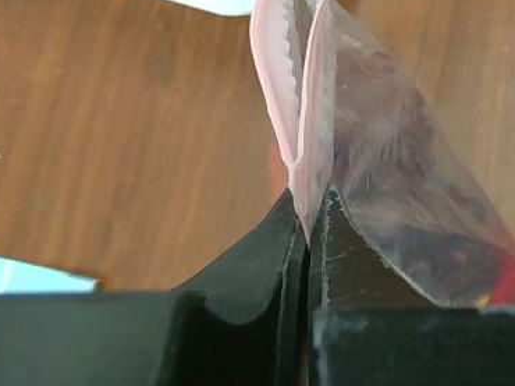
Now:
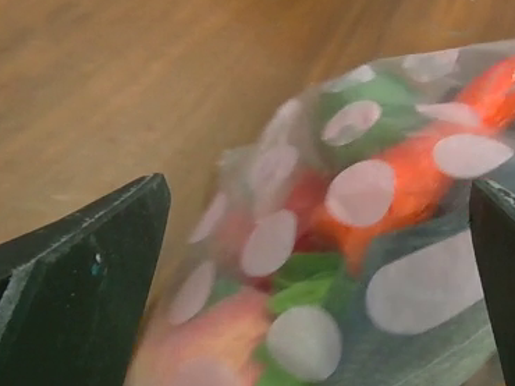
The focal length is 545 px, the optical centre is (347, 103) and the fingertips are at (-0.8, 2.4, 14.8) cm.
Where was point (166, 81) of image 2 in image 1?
[204, 199]
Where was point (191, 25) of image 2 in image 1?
[201, 143]
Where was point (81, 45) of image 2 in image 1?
[142, 209]
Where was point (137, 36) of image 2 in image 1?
[171, 178]
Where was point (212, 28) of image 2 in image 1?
[215, 134]
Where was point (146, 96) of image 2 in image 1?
[198, 219]
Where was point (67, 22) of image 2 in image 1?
[126, 199]
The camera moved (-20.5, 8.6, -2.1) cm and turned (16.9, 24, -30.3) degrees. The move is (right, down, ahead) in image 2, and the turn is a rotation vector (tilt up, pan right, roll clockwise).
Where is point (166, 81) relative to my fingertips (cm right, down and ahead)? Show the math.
Same point in image 1: (204, 199)
Lens distortion: small
With the camera's turn undone = (204, 199) rotated by (-16.9, -24, 30.3) degrees = (-204, 228)
Disparity in x = -204 - 166 = -370 px
Pixels from centre = -204 - 347 = -551 px
Depth = (focal length × move right - pixels from centre × move ahead) / disparity = (545 × (-20.5) - (-551) × (-2.1)) / (-370) = (-11172.5 - 1157.1) / (-370) = -12329.6 / (-370) = 33.3 cm
Right of the camera = (x - centre x) × depth / focal length = (166 - 347) × 33.3 / 545 = -11.1 cm
Down from the camera = (y - centre y) × depth / focal length = (81 - 103) × 33.3 / 545 = -1.3 cm
From the fingertips = (right, down, depth) - fingertips = (-11.1, -1.3, 33.3) - (-0.8, 2.4, 14.8) = (-10.3, -3.7, 18.5) cm
Between the fingers? no
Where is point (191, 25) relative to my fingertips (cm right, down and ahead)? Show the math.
Same point in image 1: (201, 143)
Lens distortion: small
With the camera's turn undone = (201, 143) rotated by (-16.9, -24, 30.3) degrees = (-150, 159)
Disparity in x = -150 - 191 = -341 px
Pixels from centre = -150 - 347 = -497 px
Depth = (focal length × move right - pixels from centre × move ahead) / disparity = (545 × (-20.5) - (-497) × (-2.1)) / (-341) = (-11172.5 - 1043.7) / (-341) = -12216.2 / (-341) = 35.8 cm
Right of the camera = (x - centre x) × depth / focal length = (191 - 347) × 35.8 / 545 = -10.2 cm
Down from the camera = (y - centre y) × depth / focal length = (25 - 103) × 35.8 / 545 = -5.1 cm
From the fingertips = (right, down, depth) - fingertips = (-10.2, -5.1, 35.8) - (-0.8, 2.4, 14.8) = (-9.4, -7.5, 21.0) cm
Between the fingers? no
